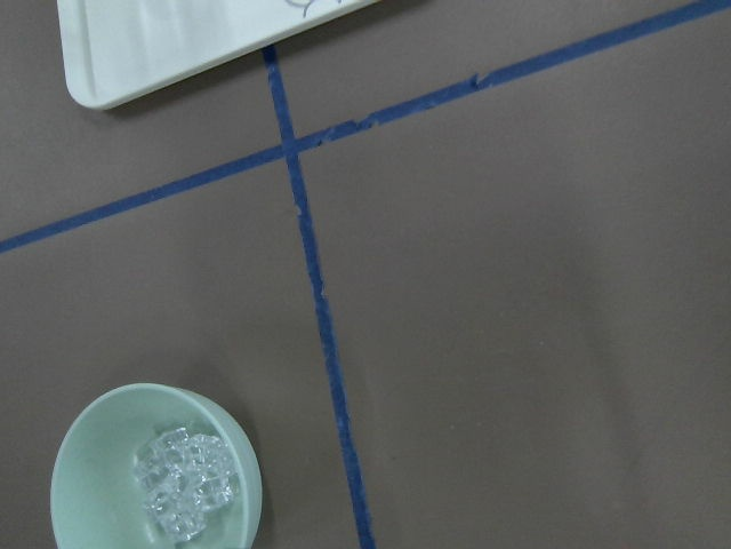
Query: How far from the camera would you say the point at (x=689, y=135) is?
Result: 29.2 cm
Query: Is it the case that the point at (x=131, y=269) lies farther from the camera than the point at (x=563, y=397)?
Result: yes
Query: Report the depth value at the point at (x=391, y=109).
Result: 34.5 cm
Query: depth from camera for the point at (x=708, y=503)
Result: 27.3 cm
